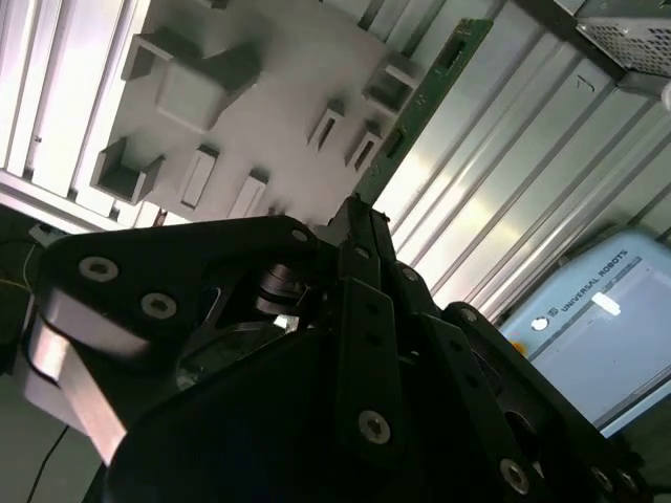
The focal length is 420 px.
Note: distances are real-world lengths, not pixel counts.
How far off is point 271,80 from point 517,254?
28.9 centimetres

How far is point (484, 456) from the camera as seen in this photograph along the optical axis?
0.217ft

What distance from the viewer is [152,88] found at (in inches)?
13.00

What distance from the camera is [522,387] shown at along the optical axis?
103mm

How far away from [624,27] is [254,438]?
0.324 metres

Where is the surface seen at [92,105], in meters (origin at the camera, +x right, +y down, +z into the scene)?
(-0.202, -0.120, 0.344)

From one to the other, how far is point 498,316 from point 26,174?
492 mm

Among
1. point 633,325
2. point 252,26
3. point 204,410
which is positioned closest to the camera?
point 204,410

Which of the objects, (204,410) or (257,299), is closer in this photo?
(204,410)

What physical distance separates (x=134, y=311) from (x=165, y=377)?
0.042 ft

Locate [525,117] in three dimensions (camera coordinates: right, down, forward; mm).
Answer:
(163, -111, 352)

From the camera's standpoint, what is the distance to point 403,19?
315mm

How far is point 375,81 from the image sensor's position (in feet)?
1.073

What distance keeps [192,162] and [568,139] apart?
32.7 centimetres

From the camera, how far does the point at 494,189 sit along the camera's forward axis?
1.263ft

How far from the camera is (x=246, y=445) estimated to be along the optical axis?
0.060 m

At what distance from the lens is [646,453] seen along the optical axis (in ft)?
6.200

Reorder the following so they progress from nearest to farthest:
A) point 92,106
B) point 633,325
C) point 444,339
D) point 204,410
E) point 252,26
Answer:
point 204,410 < point 444,339 < point 252,26 < point 92,106 < point 633,325

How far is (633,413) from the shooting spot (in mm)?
502

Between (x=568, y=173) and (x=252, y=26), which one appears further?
(x=568, y=173)

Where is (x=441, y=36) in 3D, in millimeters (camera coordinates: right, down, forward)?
(84, -165, 320)

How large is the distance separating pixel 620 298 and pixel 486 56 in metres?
0.273

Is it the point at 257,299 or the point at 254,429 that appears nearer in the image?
the point at 254,429
